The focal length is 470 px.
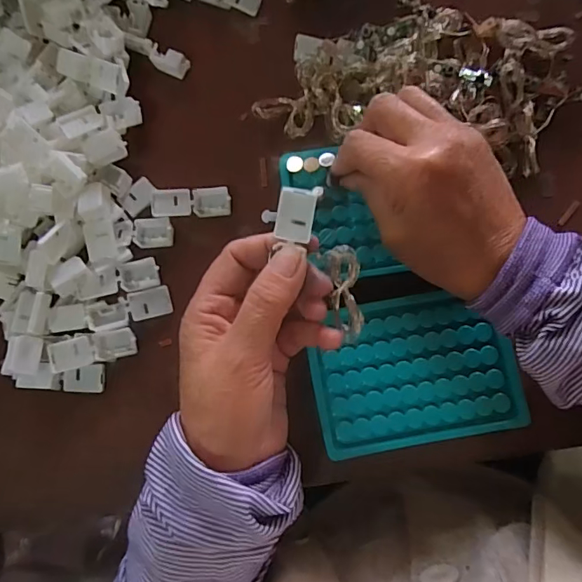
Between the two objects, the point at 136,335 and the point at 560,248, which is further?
the point at 136,335

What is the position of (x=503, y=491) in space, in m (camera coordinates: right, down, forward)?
(0.163, 0.154, 0.361)

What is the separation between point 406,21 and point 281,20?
10.4cm

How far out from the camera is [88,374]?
12.58 inches

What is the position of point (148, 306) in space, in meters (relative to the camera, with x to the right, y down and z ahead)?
(-0.100, 0.011, 0.331)

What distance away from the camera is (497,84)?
0.336 m

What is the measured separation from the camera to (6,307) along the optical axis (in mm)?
316

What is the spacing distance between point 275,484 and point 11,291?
216 mm

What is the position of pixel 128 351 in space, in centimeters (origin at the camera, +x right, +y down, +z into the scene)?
(-11.1, 4.1, 32.2)

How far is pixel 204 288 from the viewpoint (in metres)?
0.264

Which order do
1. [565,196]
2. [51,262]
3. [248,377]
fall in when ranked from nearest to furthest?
[248,377] < [51,262] < [565,196]

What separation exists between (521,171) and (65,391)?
35.5 cm

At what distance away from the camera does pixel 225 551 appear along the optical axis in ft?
0.769

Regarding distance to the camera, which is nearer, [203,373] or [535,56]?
[203,373]

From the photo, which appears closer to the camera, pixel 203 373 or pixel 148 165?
pixel 203 373

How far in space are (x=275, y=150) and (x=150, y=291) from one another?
0.138 meters

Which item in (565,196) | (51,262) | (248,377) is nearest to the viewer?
(248,377)

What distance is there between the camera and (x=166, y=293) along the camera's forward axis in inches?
13.14

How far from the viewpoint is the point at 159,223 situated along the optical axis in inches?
13.36

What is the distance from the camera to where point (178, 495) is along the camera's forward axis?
0.773 ft

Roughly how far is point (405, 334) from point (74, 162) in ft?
0.826

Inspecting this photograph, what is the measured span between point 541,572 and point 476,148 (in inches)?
8.90

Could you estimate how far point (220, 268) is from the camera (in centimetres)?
26.7
